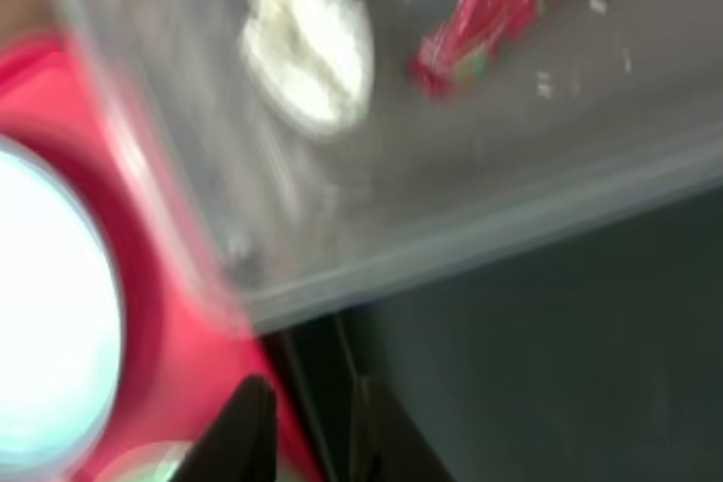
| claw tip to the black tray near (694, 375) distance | 243 mm |
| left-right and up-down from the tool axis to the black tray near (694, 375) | 156 mm right / 122 mm down |
